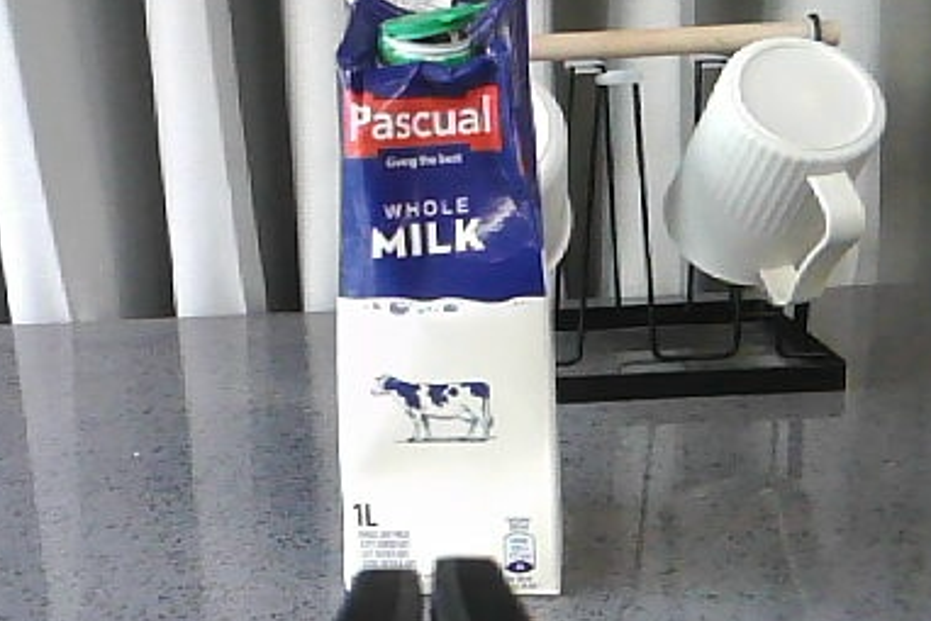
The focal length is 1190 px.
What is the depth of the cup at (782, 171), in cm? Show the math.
Real size ≈ 11.6 cm
Endpoints: (733, 282), (835, 53)
Apparent size = √((835 - 733)² + (282 - 53)²) = 251 px
Distance = focal length · real size / apparent size = 1190 · 11.6 / 251 = 55.0 cm
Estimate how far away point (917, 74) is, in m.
0.782
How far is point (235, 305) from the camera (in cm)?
77.0
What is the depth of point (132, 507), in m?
0.487
